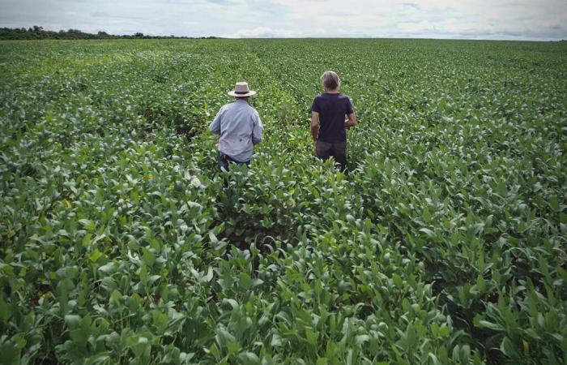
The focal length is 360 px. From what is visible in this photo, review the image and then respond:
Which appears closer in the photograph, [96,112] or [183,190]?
[183,190]

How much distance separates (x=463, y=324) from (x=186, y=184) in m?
3.42

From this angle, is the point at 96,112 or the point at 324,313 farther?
the point at 96,112

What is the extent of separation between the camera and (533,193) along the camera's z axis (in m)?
4.58

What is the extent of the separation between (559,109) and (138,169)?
11463 millimetres

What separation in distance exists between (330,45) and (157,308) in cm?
5079

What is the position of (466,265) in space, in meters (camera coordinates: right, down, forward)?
(1.55, 0.70, 3.03)

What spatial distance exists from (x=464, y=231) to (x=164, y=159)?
4.09 meters

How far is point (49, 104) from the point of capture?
8.74 meters

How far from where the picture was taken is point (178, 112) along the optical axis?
9.67m

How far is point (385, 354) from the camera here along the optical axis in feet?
6.98

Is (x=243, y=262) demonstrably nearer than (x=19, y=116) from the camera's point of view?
Yes

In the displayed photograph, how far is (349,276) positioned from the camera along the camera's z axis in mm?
2930

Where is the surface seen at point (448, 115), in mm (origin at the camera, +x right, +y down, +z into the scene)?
(4250, -1723, 9211)

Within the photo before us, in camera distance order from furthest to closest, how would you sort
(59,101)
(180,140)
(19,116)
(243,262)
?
(59,101) → (19,116) → (180,140) → (243,262)

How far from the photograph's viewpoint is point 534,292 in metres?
2.45

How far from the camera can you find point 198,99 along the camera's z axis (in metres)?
10.5

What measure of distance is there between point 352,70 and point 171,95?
13694 millimetres

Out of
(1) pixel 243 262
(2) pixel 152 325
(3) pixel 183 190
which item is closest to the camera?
(2) pixel 152 325

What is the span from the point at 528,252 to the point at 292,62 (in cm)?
2414

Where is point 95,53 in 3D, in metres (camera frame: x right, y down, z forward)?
(-15.54, -10.64, 29.59)

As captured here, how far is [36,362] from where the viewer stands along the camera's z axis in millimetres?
2461

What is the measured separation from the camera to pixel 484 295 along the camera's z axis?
117 inches
